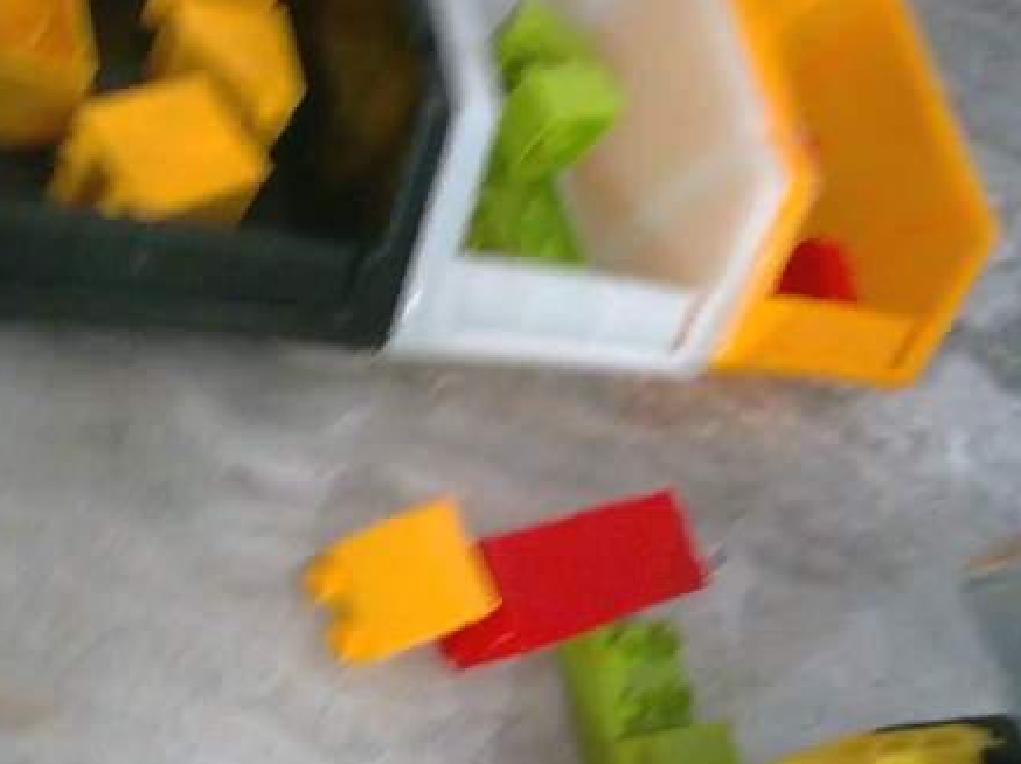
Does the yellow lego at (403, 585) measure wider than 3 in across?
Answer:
no
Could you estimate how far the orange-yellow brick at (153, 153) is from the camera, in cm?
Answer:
22.3 cm
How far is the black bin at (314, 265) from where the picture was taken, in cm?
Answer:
22.6 cm
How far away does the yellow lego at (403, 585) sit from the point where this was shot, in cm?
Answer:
22.2 cm
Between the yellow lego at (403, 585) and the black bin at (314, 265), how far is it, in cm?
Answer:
8.1 cm
